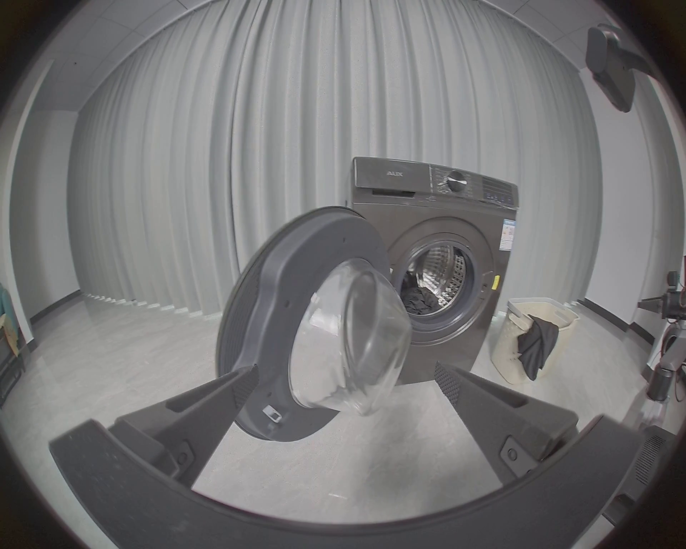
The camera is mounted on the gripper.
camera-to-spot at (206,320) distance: 41 inches
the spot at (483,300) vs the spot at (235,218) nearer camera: The spot at (483,300)
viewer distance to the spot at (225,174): 33 inches
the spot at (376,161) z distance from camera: 17 inches
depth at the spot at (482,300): 23 inches
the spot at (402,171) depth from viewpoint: 17 inches
